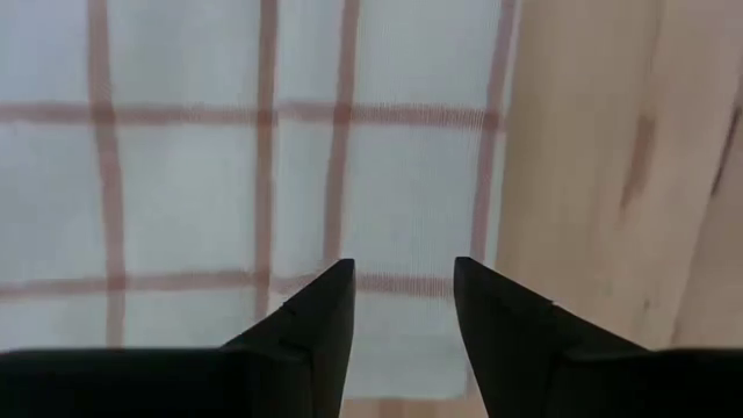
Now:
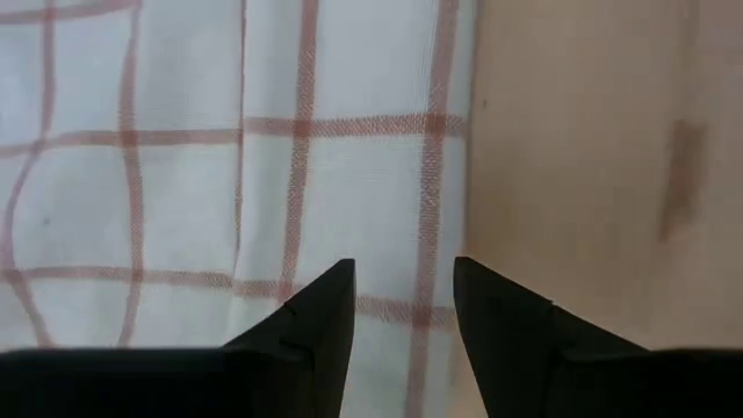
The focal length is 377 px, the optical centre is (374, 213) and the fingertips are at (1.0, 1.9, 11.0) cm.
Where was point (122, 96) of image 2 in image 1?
[91, 65]
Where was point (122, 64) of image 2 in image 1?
[87, 21]
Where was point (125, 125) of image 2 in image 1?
[98, 102]
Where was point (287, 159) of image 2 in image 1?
[325, 146]
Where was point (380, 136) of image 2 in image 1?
[430, 126]
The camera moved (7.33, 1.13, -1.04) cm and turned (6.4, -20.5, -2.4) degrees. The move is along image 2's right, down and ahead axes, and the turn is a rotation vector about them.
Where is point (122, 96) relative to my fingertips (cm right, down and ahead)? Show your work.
In image 1: (91, 65)
Lens distortion: small
Corrected for the turn = (91, 65) rotated by (-6.4, 20.5, 2.4) degrees = (273, 125)
Disparity in x = 273 - 122 = 151 px
Pixels from centre = 273 - 374 = -101 px
Depth = (focal length · move right - pixels from centre · move ahead) / disparity = (377 · 7.33 - (-101) · (-1.04)) / 151 = (2763.41 - 105.04) / 151 = 2658.37 / 151 = 17.6 cm
Right of the camera = (x - centre x) · depth / focal length = (122 - 374) · 17.6 / 377 = -11.8 cm
Down from the camera = (y - centre y) · depth / focal length = (96 - 213) · 17.6 / 377 = -5.5 cm
Offset = (right, down, depth) - fingertips = (-11.8, -5.5, 17.6) - (1.0, 1.9, 11.0) = (-12.8, -7.4, 6.6) cm
Between the fingers? no
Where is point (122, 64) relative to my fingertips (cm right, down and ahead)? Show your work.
In image 1: (87, 21)
Lens distortion: small
Corrected for the turn = (87, 21) rotated by (-6.4, 20.5, 2.4) degrees = (273, 91)
Disparity in x = 273 - 122 = 151 px
Pixels from centre = 273 - 374 = -101 px
Depth = (focal length · move right - pixels from centre · move ahead) / disparity = (377 · 7.33 - (-101) · (-1.04)) / 151 = (2763.41 - 105.04) / 151 = 2658.37 / 151 = 17.6 cm
Right of the camera = (x - centre x) · depth / focal length = (122 - 374) · 17.6 / 377 = -11.8 cm
Down from the camera = (y - centre y) · depth / focal length = (64 - 213) · 17.6 / 377 = -7.0 cm
Offset = (right, down, depth) - fingertips = (-11.8, -7.0, 17.6) - (1.0, 1.9, 11.0) = (-12.8, -8.9, 6.6) cm
Between the fingers? no
